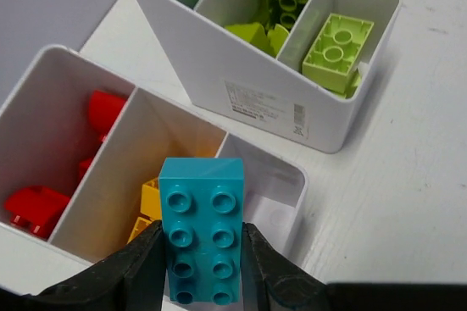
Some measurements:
Question: If a tool must reach the red lego near <37, 207> from the side not facing the small lime-green studded plastic brick near <329, 64>, is that right or left, from the camera's view?
Answer: left

Question: Suppose this picture is shown in a mirrored, selfie-style preview. Does the small lime-green studded plastic brick near <329, 64> appear on the right or left side of the red lego near <37, 207>?
Answer: left

